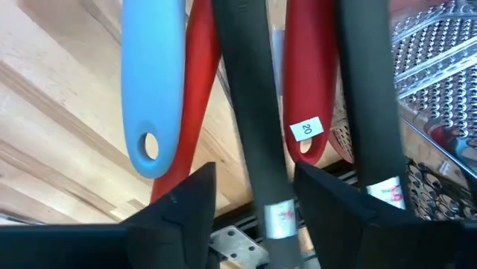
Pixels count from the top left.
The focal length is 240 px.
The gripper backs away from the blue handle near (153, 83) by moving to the right.
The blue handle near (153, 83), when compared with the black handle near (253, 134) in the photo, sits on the left.
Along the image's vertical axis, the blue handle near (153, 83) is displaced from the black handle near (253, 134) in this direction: up.
